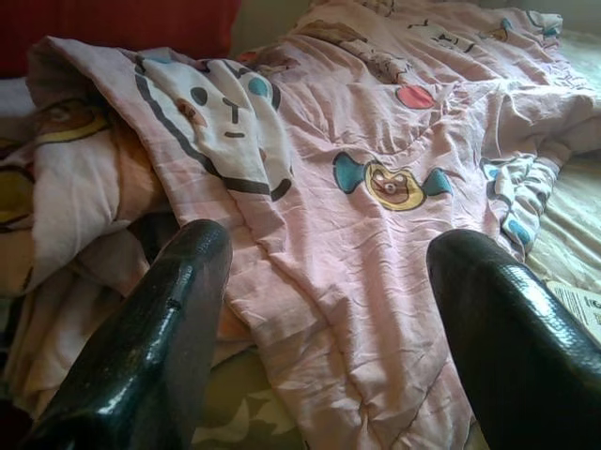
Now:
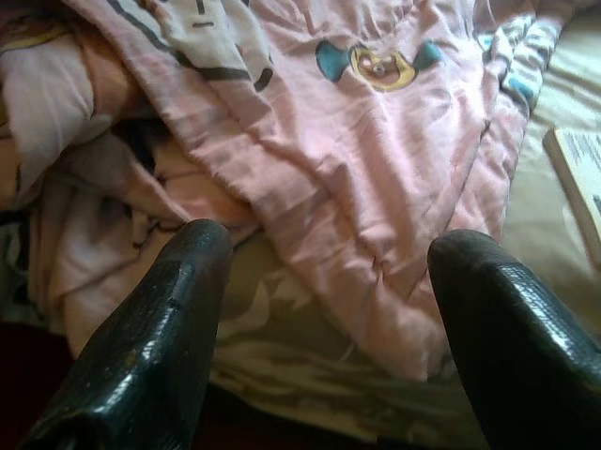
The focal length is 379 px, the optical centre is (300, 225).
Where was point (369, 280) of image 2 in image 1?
[354, 423]
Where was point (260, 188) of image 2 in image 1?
[262, 313]
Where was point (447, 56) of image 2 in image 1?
[454, 187]
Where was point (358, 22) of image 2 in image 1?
[376, 136]
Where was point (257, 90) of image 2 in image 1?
[274, 200]
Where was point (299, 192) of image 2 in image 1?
[298, 321]
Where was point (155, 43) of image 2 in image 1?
[187, 150]
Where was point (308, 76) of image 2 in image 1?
[323, 185]
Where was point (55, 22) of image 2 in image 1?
[97, 113]
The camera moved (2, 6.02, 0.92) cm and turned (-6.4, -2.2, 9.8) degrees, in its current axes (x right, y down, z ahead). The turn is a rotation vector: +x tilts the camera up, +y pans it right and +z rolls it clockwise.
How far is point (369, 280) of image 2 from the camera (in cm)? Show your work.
Same point in image 1: (354, 423)
Lens distortion: small
With the camera's turn undone = (354, 423) rotated by (6.4, 2.2, -9.8) degrees = (394, 361)
Shift in y = 361 - 280 = 81 px
Pixels from centre = 361 - 225 = 136 px
Depth = (focal length · move down - pixels from centre · move ahead) / shift = (379 · 6.02 - 136 · 0.92) / 81 = (2281.58 - 125.12) / 81 = 2156.46 / 81 = 26.6 cm
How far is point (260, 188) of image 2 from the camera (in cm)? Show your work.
Same point in image 1: (262, 313)
Lens distortion: small
With the camera's turn undone = (262, 313) rotated by (6.4, 2.2, -9.8) degrees = (289, 273)
Shift in y = 273 - 188 = 85 px
Pixels from centre = 273 - 225 = 48 px
Depth = (focal length · move down - pixels from centre · move ahead) / shift = (379 · 6.02 - 48 · 0.92) / 85 = (2281.58 - 44.16) / 85 = 2237.42 / 85 = 26.3 cm
